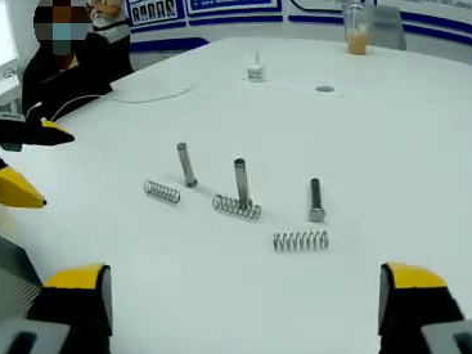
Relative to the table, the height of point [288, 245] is 0.0 cm.
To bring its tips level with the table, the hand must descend 9.3 cm.
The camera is 21.0 cm above the table.
